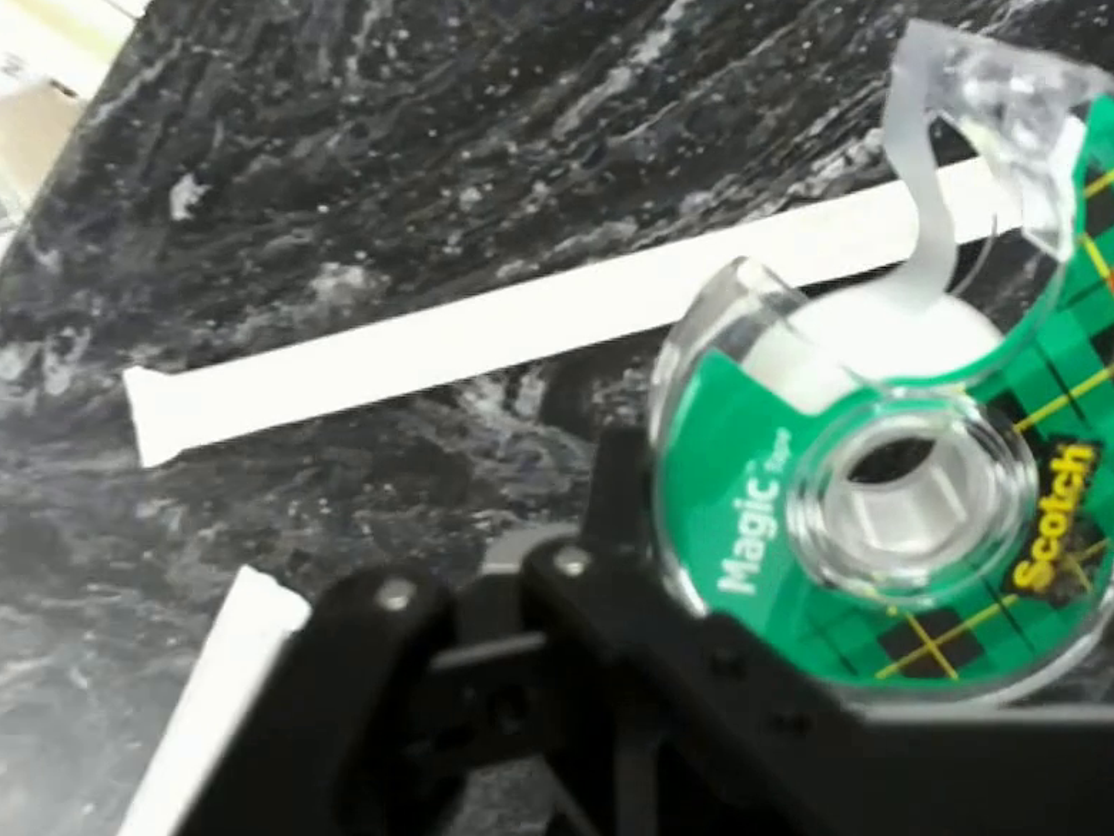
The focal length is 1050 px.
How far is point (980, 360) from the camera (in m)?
0.15
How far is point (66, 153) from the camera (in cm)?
23.5
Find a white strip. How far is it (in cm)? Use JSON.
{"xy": [835, 238], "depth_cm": 25.0}
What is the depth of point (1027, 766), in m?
0.09
